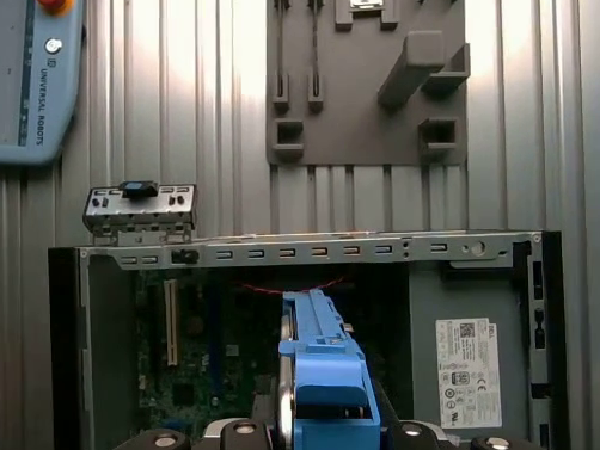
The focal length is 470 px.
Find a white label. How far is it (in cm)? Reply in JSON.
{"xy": [466, 340], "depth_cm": 33.5}
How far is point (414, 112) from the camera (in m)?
0.490
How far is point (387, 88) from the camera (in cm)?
44.6
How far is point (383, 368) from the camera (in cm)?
45.1
